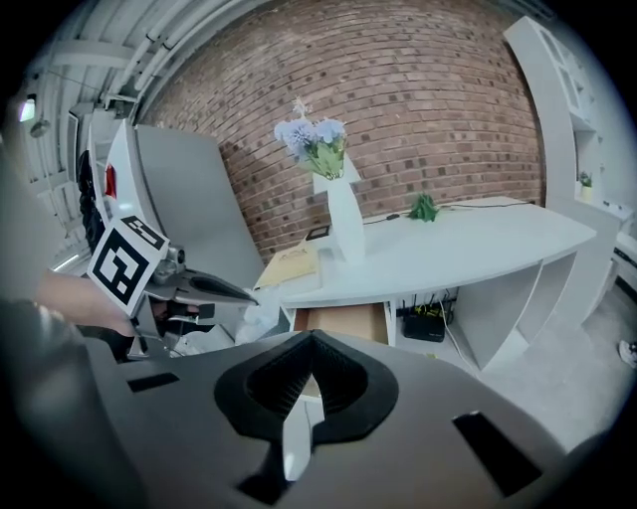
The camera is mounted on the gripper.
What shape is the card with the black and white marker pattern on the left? It is roughly square.
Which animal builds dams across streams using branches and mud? A beaver
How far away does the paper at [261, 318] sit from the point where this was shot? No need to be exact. approximately 7 in
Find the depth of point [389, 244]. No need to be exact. approximately 17 in
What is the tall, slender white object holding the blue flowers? A vase
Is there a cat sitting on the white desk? No, there is no cat on the desk.
